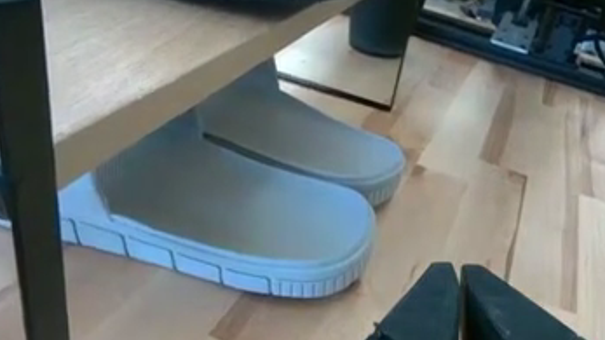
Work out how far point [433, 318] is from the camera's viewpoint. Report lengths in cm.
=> 7.7 cm.
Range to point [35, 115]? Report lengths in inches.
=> 4.4 in.
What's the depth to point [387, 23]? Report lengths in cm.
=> 55.9 cm.
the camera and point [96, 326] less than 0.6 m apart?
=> Yep.
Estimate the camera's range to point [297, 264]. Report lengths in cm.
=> 27.7 cm.
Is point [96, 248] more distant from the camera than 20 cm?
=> Yep.
